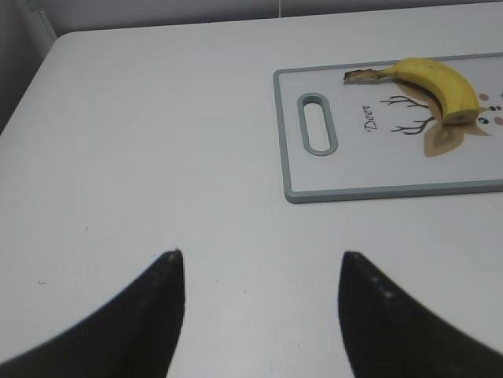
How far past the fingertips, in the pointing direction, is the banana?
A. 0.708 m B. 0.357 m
B
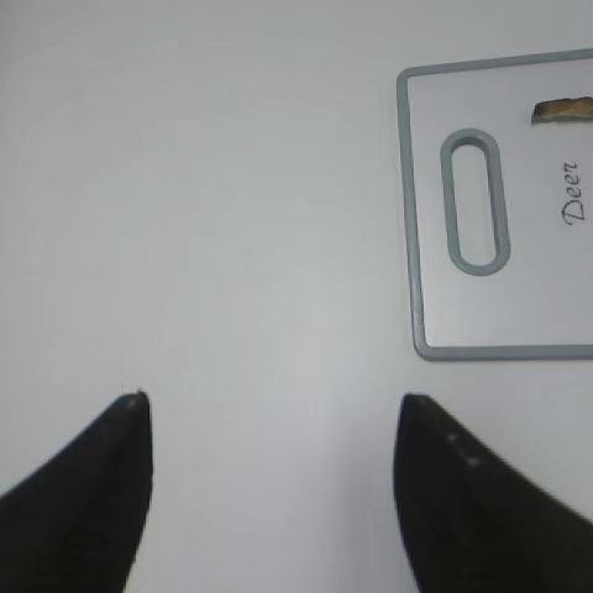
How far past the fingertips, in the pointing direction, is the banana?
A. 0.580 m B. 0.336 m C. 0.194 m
B
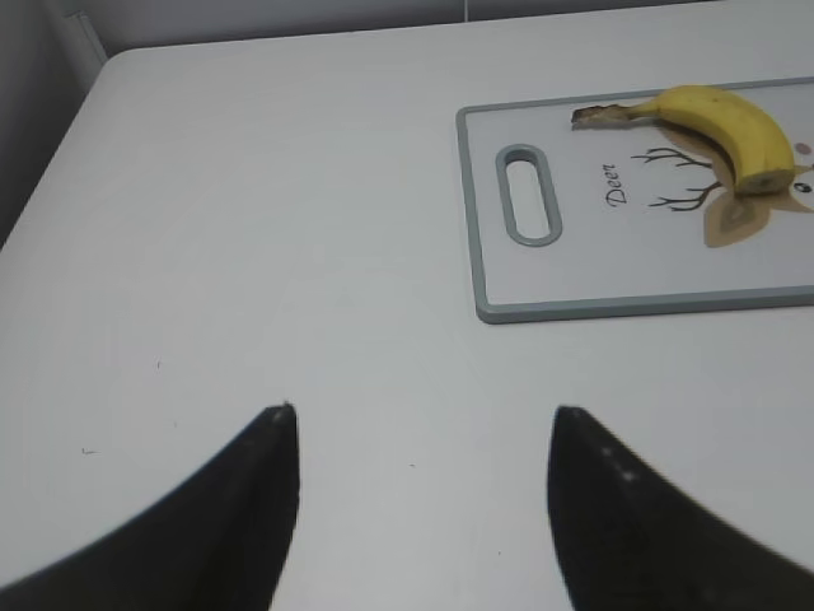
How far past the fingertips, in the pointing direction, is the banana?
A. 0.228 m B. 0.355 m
B
